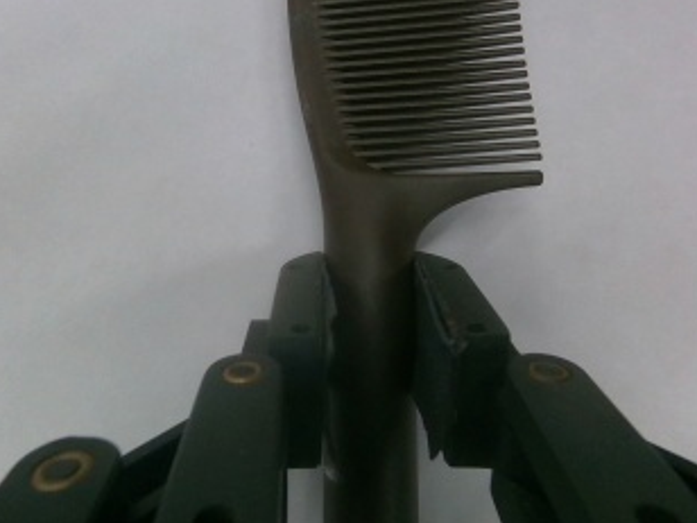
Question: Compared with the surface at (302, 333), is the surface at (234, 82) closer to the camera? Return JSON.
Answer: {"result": false}

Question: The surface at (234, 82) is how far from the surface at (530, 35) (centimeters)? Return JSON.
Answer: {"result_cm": 7.9}

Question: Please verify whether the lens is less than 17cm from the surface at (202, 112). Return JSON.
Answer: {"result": true}

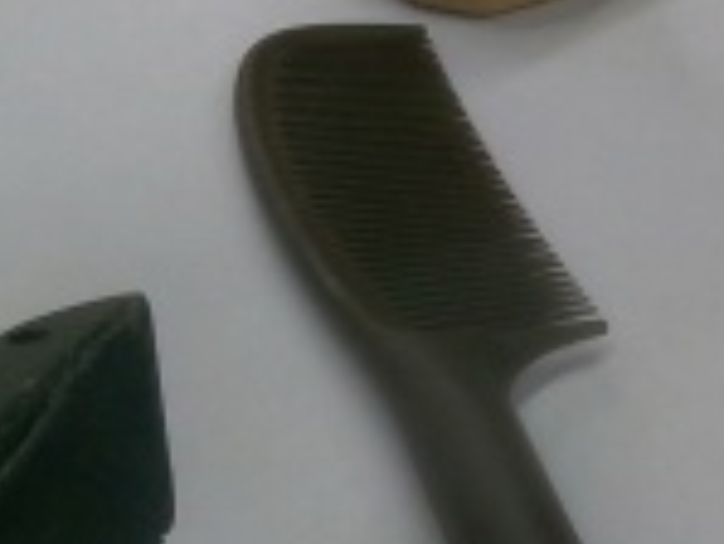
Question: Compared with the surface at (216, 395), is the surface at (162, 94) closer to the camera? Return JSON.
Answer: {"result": false}

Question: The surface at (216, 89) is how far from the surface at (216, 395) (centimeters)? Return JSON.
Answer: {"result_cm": 8.2}

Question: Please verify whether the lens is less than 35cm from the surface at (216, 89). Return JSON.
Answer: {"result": true}

